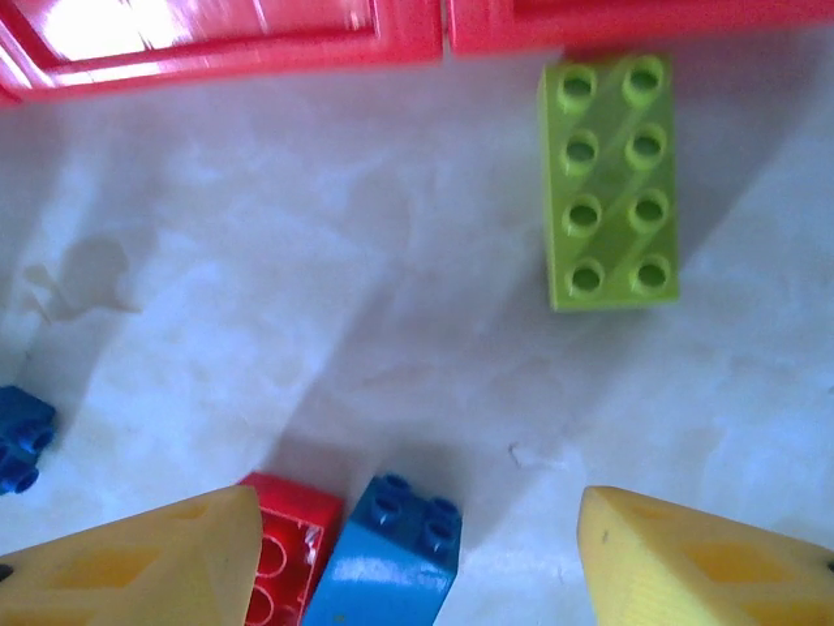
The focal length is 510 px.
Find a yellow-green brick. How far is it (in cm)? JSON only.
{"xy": [611, 196], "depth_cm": 13.0}
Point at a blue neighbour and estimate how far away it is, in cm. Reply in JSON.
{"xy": [392, 554], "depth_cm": 13.3}
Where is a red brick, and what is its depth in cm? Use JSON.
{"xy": [280, 562], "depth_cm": 15.0}
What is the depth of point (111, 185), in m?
0.17
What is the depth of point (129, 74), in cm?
13.6
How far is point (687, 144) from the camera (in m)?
0.15
